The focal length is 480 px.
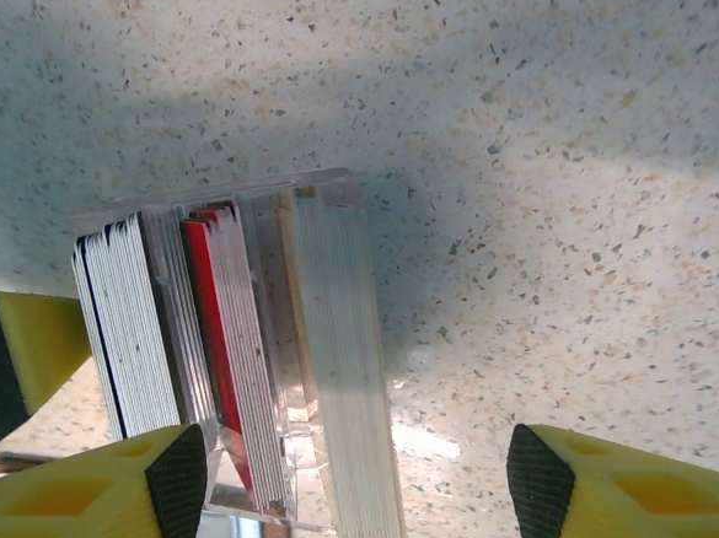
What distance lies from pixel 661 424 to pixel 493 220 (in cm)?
9.5

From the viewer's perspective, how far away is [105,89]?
189 millimetres

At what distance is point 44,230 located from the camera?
0.681ft

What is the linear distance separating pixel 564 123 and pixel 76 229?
0.197 meters

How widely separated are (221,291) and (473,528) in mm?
147

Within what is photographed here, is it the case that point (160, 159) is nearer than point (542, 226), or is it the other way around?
point (542, 226)

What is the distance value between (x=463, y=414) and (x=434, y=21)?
0.468 feet

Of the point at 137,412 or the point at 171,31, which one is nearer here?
the point at 137,412

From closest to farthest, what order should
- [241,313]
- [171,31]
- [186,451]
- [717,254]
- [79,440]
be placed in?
[186,451]
[241,313]
[717,254]
[171,31]
[79,440]

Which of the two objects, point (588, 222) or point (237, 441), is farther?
point (588, 222)

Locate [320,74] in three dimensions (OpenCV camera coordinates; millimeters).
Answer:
(-14, -70, 171)

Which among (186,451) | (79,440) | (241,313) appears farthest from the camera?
(79,440)

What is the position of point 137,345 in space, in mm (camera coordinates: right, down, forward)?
(-66, 23, 141)

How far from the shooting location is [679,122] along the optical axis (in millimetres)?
153

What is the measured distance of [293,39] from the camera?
171 mm

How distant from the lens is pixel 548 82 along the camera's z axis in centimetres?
15.8

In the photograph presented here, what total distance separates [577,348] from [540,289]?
0.025 metres

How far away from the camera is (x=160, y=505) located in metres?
0.073

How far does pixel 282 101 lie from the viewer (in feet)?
0.578

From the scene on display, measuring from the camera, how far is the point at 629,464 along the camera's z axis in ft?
0.235

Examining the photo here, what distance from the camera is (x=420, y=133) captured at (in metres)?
0.169

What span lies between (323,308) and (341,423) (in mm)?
27

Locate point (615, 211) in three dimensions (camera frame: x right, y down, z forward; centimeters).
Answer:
(8.6, -1.9, 16.2)
